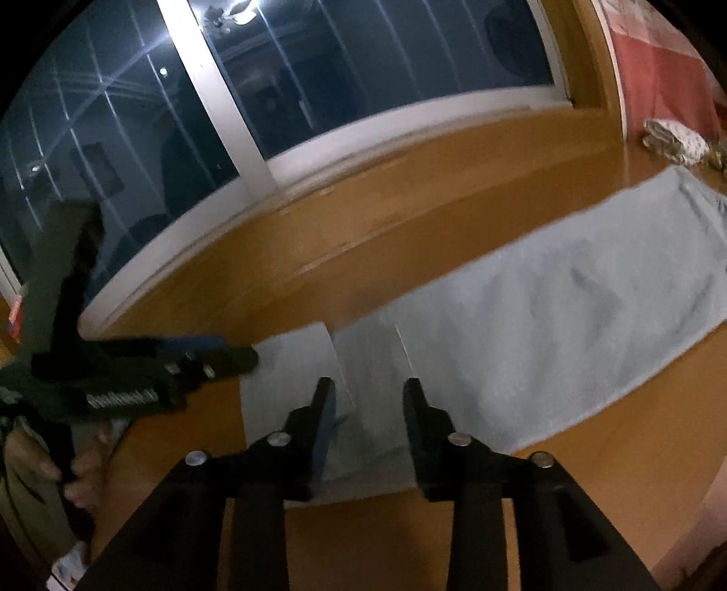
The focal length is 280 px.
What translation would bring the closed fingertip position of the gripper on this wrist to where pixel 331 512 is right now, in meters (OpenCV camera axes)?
(-0.022, 0.081, 0.002)

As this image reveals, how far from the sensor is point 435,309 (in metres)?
0.217

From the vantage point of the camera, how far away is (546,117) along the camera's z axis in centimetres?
29.1

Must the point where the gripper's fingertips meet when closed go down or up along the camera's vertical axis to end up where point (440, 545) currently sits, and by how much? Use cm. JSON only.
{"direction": "down", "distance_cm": 8.0}

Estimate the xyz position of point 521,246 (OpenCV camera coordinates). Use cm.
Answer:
(14.6, -6.3, 23.1)

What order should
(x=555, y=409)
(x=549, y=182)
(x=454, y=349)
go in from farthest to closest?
1. (x=549, y=182)
2. (x=454, y=349)
3. (x=555, y=409)

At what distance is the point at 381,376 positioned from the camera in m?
0.192

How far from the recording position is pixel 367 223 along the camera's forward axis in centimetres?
33.4

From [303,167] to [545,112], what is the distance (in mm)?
406

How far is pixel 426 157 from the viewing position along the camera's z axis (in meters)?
0.303

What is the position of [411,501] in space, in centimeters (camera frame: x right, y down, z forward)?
(2.4, 10.1, 12.2)

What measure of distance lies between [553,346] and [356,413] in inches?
5.44

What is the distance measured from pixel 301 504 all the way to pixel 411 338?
14.2 centimetres

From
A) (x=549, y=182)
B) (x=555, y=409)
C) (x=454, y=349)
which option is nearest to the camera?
(x=555, y=409)

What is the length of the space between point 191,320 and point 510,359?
379 mm

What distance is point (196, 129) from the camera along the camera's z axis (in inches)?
10.89

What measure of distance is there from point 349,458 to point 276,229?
261 mm

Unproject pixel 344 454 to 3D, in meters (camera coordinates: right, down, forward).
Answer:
(-0.014, 0.089, 0.157)

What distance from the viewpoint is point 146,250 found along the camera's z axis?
1.131 feet

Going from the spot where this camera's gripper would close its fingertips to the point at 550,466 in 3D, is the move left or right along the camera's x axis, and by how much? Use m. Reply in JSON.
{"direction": "right", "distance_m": 0.055}

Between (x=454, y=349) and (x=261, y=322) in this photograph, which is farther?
(x=261, y=322)

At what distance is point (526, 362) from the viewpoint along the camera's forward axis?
0.153 meters

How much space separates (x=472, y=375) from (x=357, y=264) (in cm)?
19.1

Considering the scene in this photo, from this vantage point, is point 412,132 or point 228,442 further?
point 412,132

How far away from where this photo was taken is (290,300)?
31.2cm

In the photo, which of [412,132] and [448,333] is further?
[412,132]

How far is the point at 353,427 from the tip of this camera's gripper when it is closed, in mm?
57
